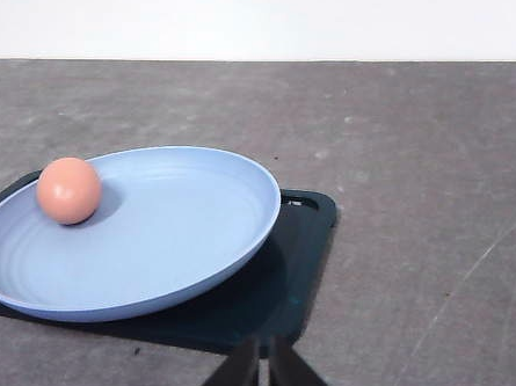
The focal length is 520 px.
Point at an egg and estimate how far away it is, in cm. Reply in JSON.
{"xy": [67, 190], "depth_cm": 35.9}
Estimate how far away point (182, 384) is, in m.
0.264
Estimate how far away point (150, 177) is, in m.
0.421
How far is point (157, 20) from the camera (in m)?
0.721
